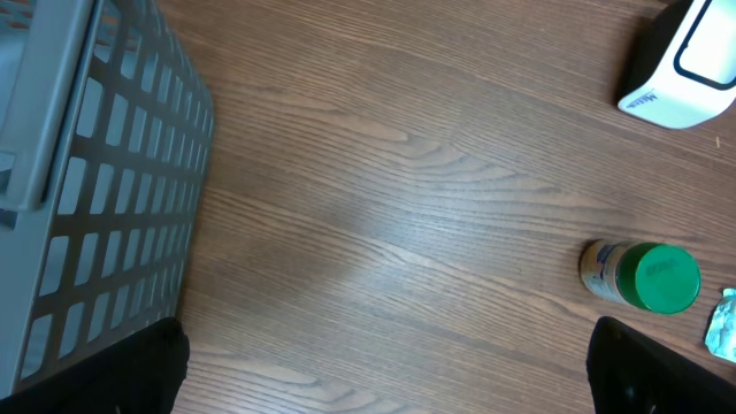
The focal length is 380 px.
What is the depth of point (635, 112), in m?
0.427
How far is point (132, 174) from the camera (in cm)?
21.3
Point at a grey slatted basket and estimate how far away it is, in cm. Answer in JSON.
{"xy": [108, 120], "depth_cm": 17.4}
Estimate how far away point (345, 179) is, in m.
0.408
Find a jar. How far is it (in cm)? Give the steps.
Position in the image: (639, 274)
Edge pixels: (634, 305), (646, 242)
Apparent size = √((646 − 634)² + (305 − 242)²) = 64 px
Physical size ≈ 6.2 cm
Distance = focal length × physical size / apparent size = 380 × 6.2 / 64 = 36.8 cm
